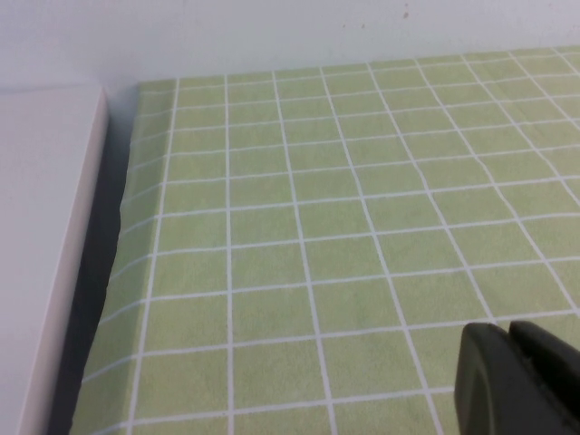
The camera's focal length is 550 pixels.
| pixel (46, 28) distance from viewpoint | 535 millimeters |
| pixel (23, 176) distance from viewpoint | 452 millimeters |
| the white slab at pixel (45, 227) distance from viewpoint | 399 millimeters |
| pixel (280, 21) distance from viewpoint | 558 millimeters |
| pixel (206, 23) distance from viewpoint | 550 millimeters |
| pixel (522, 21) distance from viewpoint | 591 millimeters |
